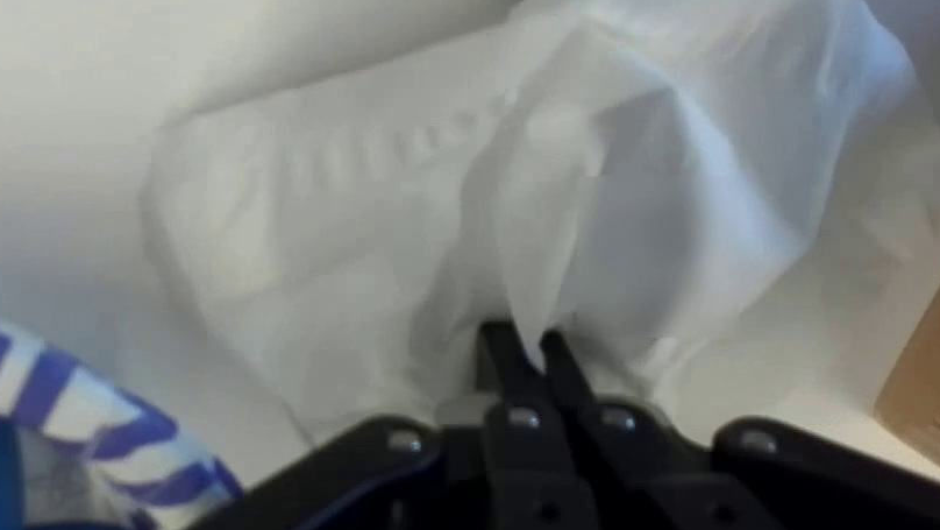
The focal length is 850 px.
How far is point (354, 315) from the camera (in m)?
0.155
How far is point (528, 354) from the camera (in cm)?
15.3
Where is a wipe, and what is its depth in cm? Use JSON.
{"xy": [642, 171], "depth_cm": 15.0}
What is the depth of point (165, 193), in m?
0.145
